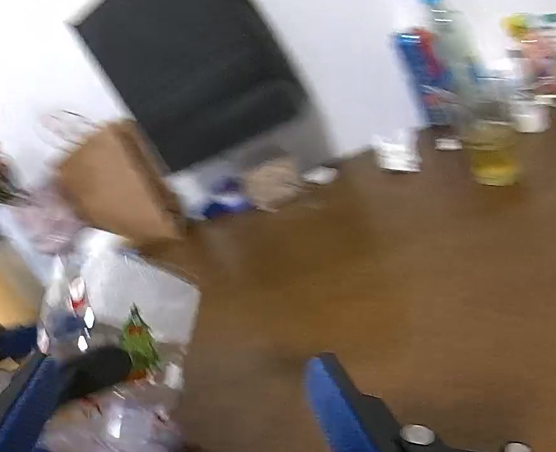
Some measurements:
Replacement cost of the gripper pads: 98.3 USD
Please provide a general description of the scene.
The slightly blurred photo shows a mostly clear brown surface with assorted items gathered along its far and left edges, against a white background. A paper bag, a large dark rectangular object and a clear plastic bag with a printed tree design are towards the left, while a bottle and a glass of yellowish liquid stand towards the right. Blue and black parts of what appears to be the gripper are visible along the lower edge.
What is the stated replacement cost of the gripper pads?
The stated replacement cost of the gripper pads is 98.3 USD.
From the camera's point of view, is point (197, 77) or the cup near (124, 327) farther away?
Point (197, 77).
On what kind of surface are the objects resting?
A brown tabletop
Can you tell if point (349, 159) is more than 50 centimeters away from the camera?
Yes.
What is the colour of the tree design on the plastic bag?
Green
